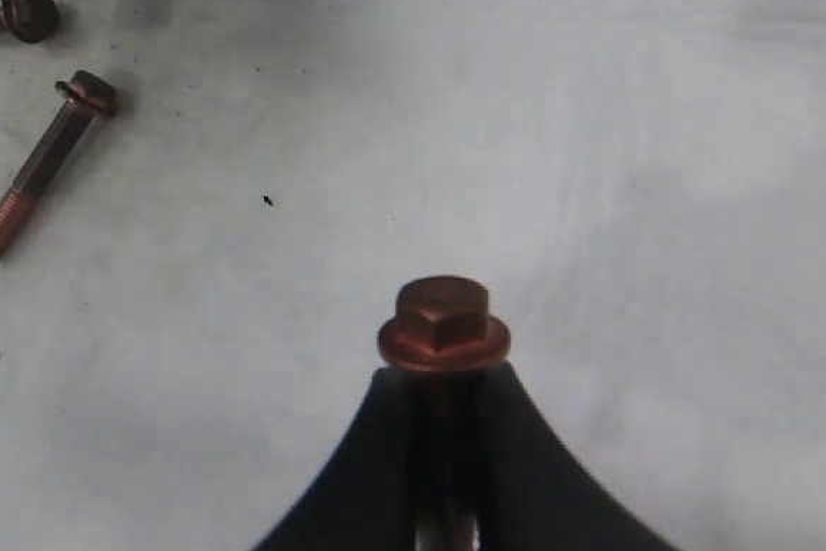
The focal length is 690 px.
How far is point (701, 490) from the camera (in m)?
0.20
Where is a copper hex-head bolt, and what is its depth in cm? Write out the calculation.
Pixel: (441, 330)
Opposite edges: (443, 277), (443, 371)
Size in pixels = 371 - 277 = 94 px
Physical size: about 1.4 cm
Distance = focal length * physical size / size in pixels = 690 * 1.4 / 94 = 10.3 cm
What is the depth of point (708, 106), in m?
0.21
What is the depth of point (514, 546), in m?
0.07
